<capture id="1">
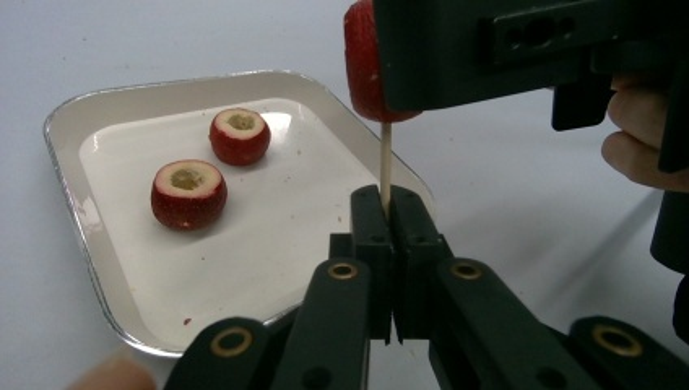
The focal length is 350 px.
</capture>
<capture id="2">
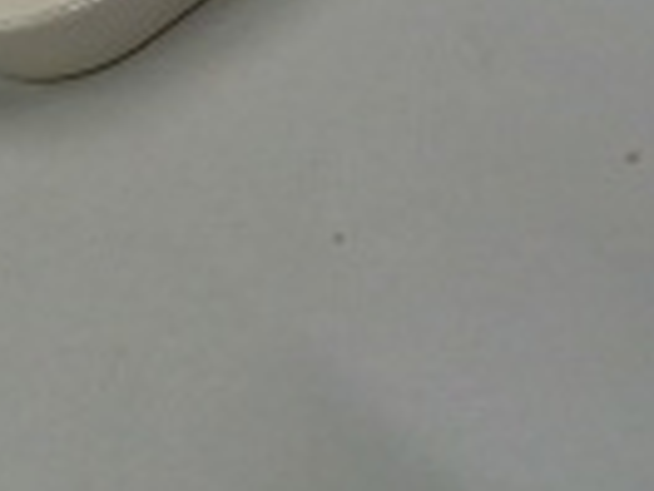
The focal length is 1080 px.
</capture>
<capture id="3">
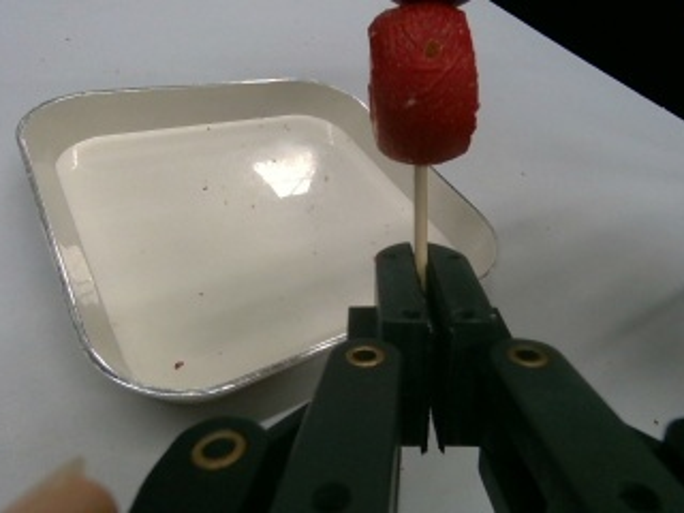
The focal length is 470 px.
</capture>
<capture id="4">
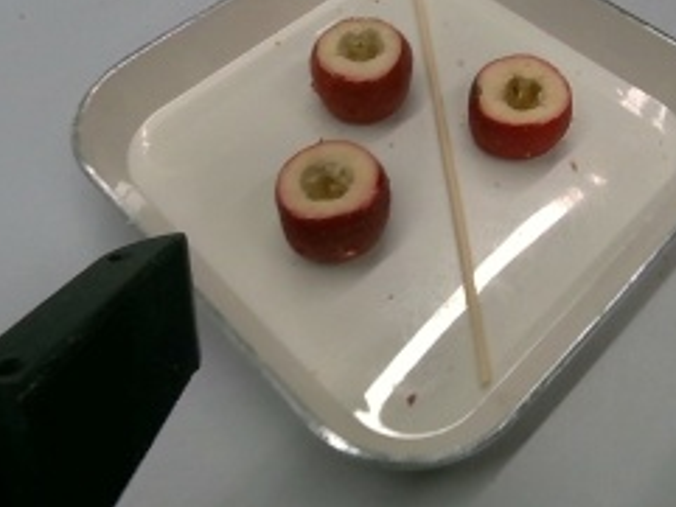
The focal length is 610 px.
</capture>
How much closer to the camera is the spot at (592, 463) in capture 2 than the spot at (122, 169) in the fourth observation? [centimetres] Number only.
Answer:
5.1
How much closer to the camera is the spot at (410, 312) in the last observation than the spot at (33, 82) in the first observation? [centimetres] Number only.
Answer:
4.2
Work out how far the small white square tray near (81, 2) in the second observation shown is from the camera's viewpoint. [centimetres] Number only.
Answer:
18.4
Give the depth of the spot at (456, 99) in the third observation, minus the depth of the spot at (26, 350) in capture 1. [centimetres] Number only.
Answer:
-3.5
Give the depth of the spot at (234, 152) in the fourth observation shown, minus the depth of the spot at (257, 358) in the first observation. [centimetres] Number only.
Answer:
13.5
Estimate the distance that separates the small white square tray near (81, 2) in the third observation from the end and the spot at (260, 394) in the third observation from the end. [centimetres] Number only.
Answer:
7.6
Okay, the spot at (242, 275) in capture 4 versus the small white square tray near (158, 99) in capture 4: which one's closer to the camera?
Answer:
spot at (242, 275) in capture 4
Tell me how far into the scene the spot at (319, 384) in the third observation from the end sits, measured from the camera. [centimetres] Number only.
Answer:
15.1
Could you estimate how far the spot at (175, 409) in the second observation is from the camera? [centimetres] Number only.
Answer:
15.3
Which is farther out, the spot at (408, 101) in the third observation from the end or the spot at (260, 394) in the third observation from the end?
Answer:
spot at (408, 101) in the third observation from the end
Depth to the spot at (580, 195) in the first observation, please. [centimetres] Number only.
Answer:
25.6
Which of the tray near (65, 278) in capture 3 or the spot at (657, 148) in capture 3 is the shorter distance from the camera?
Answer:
tray near (65, 278) in capture 3
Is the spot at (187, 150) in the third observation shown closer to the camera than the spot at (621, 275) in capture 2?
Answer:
no
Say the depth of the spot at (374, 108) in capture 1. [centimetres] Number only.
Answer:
7.5
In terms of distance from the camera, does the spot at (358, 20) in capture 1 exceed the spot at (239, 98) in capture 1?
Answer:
no
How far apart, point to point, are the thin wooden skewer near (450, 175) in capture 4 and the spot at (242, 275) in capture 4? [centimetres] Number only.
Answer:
6.5
